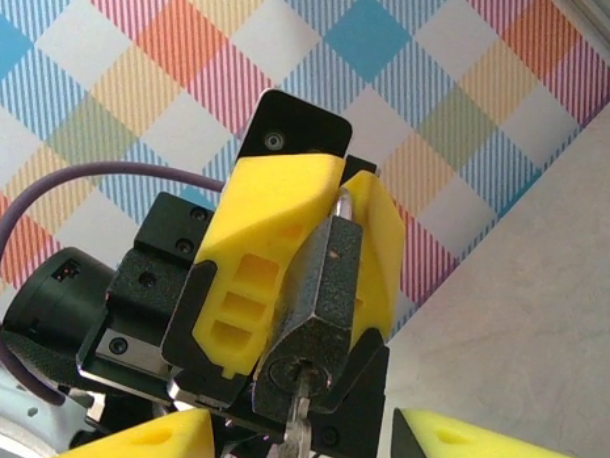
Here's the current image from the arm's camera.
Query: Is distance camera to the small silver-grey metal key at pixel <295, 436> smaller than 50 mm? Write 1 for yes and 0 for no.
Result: 0
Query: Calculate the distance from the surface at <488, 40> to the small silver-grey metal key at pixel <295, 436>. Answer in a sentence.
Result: From the surface at <488, 40> to the small silver-grey metal key at pixel <295, 436> it is 740 mm.
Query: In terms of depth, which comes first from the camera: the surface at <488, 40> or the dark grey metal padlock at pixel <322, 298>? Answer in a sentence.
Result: Comparing the surface at <488, 40> and the dark grey metal padlock at pixel <322, 298>, the smaller distance from the camera belongs to the dark grey metal padlock at pixel <322, 298>.
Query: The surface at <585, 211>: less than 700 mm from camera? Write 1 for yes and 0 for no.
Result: 1
